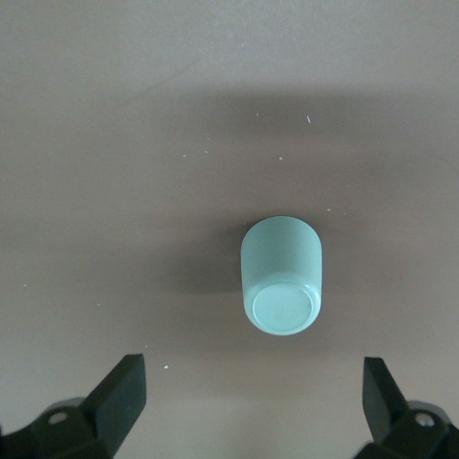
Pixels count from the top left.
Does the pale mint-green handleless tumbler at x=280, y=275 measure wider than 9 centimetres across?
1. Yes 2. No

2.

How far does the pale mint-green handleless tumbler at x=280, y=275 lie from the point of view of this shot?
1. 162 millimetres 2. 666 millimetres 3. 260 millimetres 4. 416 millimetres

3.

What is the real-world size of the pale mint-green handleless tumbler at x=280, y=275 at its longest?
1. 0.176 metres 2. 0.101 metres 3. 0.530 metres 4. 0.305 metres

2.

